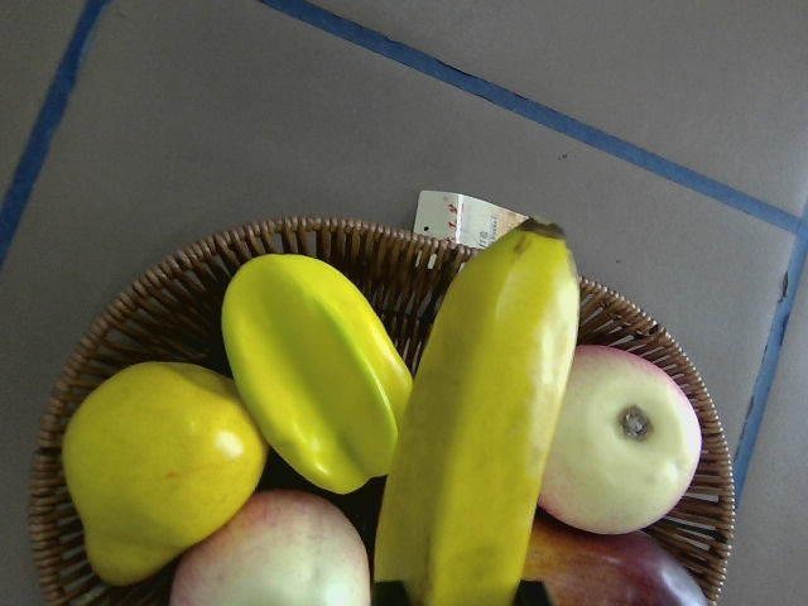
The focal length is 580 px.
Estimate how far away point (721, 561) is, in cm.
28.1
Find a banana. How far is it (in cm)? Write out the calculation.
Location: (475, 434)
Edge pixels: (411, 397), (554, 431)
Apparent size = sqrt((554 - 411)^2 + (431 - 397)^2) = 147 px
True size ≈ 3.2 cm
Distance = focal length * true size / apparent size = 580 * 3.2 / 147 = 12.6 cm
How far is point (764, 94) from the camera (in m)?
0.344
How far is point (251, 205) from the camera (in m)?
0.287
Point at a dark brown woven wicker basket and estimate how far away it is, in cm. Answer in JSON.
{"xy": [164, 318], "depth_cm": 24.7}
